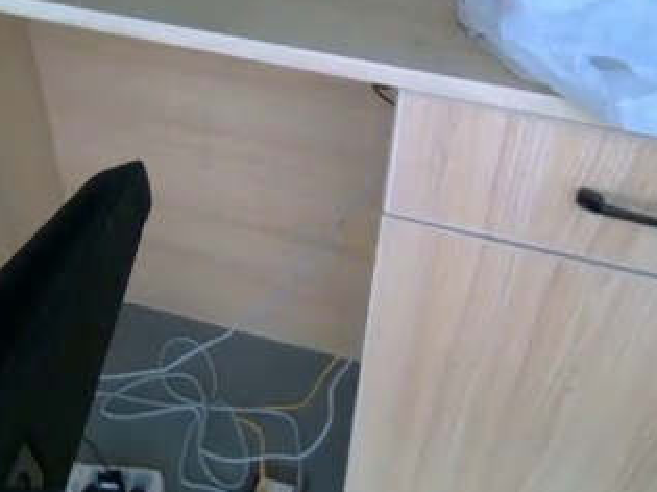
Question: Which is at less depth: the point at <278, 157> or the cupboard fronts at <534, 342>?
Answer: The cupboard fronts at <534, 342>.

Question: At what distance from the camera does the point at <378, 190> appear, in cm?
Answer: 116.0 cm.

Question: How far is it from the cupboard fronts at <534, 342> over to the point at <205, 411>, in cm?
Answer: 86.6 cm.

